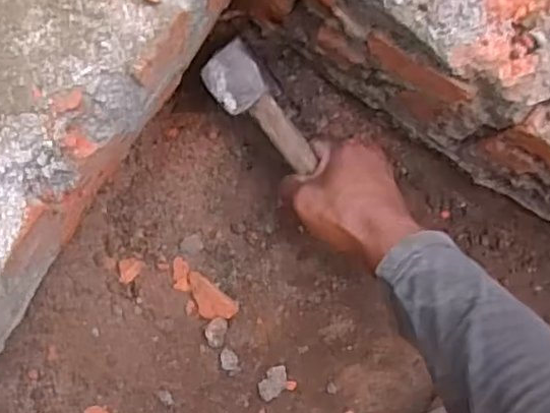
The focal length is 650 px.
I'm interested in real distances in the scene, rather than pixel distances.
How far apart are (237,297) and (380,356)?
0.152 metres

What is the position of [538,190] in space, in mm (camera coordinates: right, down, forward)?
(207, -9, 545)

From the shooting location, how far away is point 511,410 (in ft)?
1.144

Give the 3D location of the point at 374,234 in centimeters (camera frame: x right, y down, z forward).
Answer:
(6.8, 2.2, 46.2)

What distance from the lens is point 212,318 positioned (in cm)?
58.4

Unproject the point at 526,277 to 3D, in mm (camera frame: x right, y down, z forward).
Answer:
(235, 70, 635)

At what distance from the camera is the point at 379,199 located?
1.564ft

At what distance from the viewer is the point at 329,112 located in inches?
23.32

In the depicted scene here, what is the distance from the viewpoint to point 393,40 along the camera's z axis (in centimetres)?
42.9

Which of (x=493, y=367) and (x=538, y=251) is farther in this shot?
(x=538, y=251)

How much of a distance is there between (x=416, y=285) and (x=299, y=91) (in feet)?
0.742

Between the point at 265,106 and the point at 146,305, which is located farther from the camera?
the point at 146,305

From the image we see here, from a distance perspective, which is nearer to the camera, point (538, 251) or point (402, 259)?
point (402, 259)

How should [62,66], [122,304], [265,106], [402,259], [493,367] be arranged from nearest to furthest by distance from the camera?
[62,66], [493,367], [402,259], [265,106], [122,304]

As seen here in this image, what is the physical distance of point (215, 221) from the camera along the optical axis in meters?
0.593

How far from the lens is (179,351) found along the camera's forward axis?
586 millimetres

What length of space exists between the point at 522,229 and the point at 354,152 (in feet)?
0.721

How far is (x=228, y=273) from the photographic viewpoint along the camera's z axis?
1.968 ft

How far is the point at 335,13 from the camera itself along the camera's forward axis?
44.1cm

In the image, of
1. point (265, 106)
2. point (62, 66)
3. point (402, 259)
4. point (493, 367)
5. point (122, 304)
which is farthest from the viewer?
point (122, 304)

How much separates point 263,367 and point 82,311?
0.178m

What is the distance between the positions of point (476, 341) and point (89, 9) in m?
0.276

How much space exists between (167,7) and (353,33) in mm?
180
